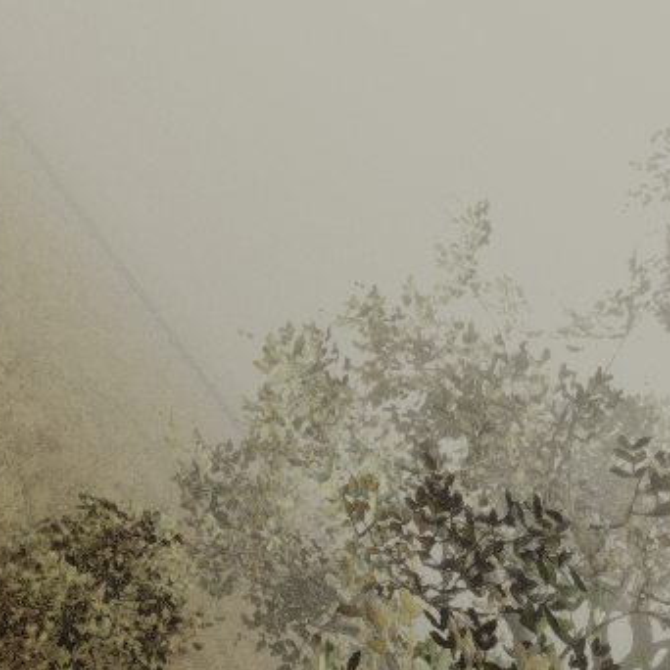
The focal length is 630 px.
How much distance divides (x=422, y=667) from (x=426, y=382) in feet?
22.5

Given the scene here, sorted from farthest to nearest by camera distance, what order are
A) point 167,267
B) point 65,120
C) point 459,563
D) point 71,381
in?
point 65,120
point 167,267
point 71,381
point 459,563

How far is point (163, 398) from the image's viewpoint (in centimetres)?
2414

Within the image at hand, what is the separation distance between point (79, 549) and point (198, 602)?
23.7 feet

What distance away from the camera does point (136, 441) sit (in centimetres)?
1635

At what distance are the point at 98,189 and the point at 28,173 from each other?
23.4 meters

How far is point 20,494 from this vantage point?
9944mm

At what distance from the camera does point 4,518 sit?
358 inches

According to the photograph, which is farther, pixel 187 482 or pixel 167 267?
pixel 167 267

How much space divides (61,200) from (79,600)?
27.8 metres

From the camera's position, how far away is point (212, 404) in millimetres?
31373

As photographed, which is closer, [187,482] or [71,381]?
[187,482]

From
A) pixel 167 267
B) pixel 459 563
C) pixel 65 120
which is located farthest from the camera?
pixel 65 120

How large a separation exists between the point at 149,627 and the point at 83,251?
80.7 ft

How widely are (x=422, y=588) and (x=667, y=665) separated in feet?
16.2

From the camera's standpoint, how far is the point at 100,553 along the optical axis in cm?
704

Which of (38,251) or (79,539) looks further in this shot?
(38,251)

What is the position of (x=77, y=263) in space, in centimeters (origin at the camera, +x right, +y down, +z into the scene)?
(-1067, -289, 2556)

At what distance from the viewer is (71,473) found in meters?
11.9

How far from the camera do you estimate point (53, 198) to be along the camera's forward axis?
30.0m

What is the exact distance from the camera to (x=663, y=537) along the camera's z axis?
19.2 ft

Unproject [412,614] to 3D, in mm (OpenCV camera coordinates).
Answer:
(587, 2177, 4812)

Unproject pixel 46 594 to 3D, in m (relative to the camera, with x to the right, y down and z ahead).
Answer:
(-3.24, 2.90, 6.78)
